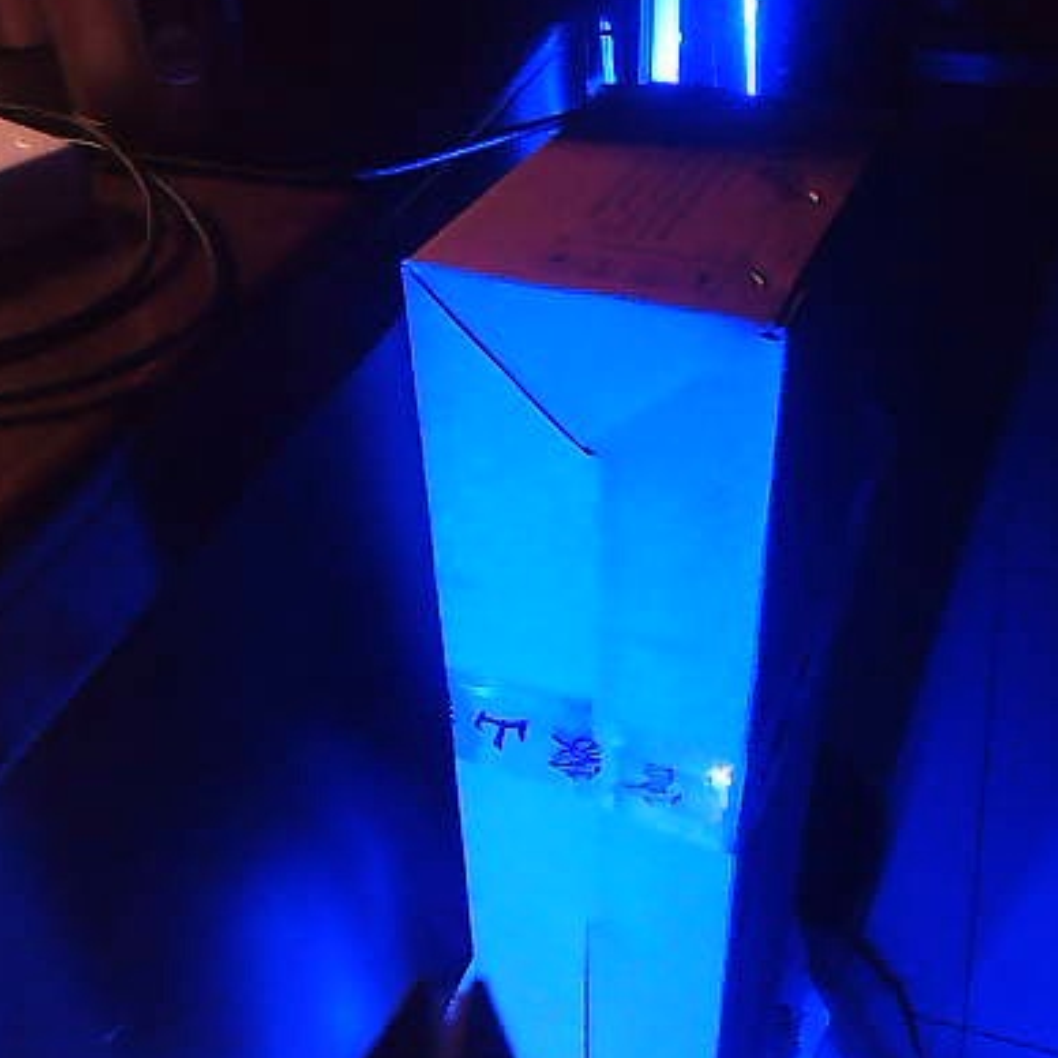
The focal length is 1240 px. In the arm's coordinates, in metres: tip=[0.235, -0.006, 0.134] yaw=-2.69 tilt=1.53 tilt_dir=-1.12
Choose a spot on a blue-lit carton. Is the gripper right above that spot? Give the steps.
Blue-lit carton: at (620, 691)
Going straight down, the gripper lands: below the image
Offset right in the image ≈ 0.012 m
Offset up in the image ≈ 0.256 m
Image right, in the arm's axes = (cos(yaw), sin(yaw)) = (cos(-2.69), sin(-2.69)) = (-0.900, -0.436)
Image up, in the arm's axes = (-sin(yaw), cos(yaw)) = (0.436, -0.900)
Move = offset right × image right + offset up × image up = 0.012 × (-0.900, -0.436) + 0.256 × (0.436, -0.900) = (0.101, -0.236) m
Goal = tip + move = (0.235, -0.006) + (0.101, -0.236) = (0.336, -0.242) m
Distance to move = √(0.101² + (-0.236)²) = 0.257 m
Lined up (within 0.02 m)? 0.257 ≥ 0.02, so no
